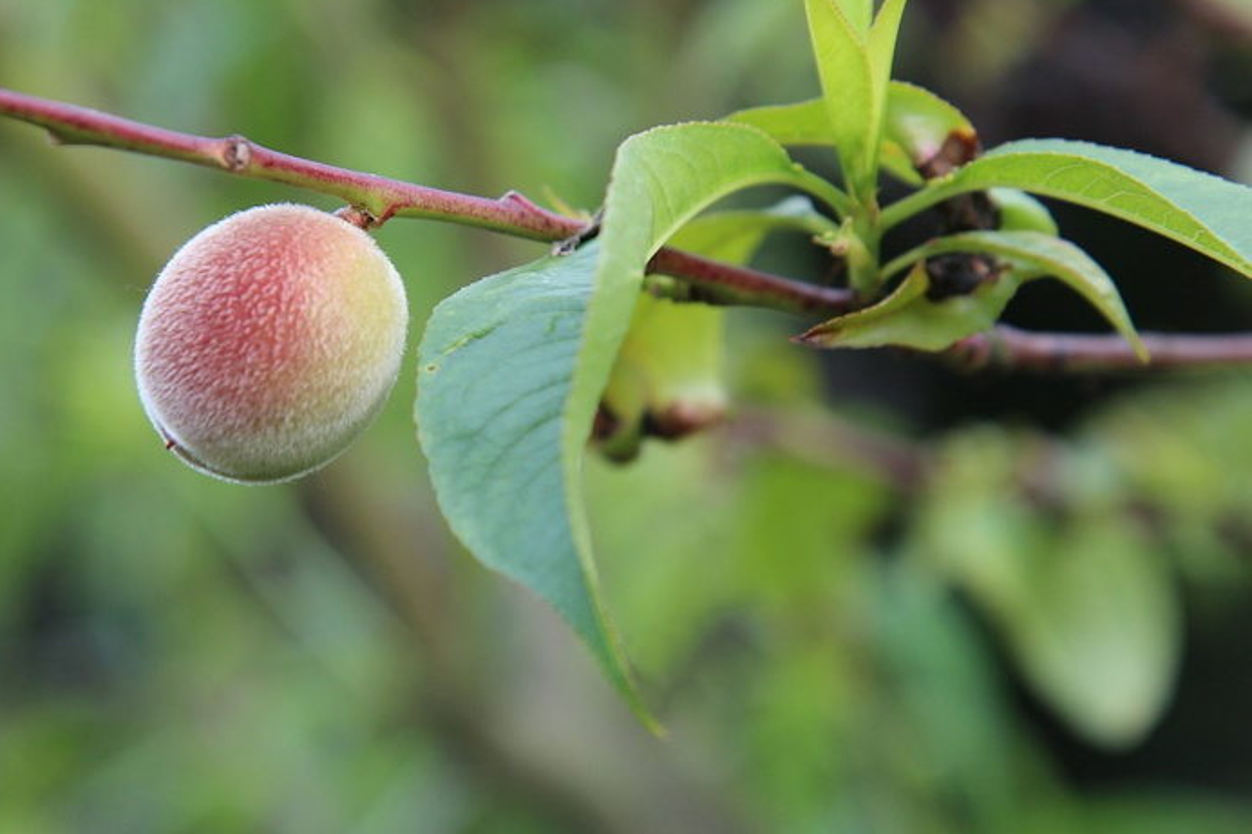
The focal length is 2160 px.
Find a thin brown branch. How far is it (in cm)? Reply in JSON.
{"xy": [178, 147], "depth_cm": 19.2}
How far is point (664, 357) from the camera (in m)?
0.24
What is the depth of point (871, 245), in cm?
21.2
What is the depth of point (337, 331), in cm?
19.8
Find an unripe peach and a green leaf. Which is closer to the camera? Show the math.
Unripe peach: at (268, 342), depth ≈ 19.9 cm
Green leaf: at (563, 368), depth ≈ 17.8 cm
Comparison: 17.8 < 19.9
Closer to the camera: green leaf
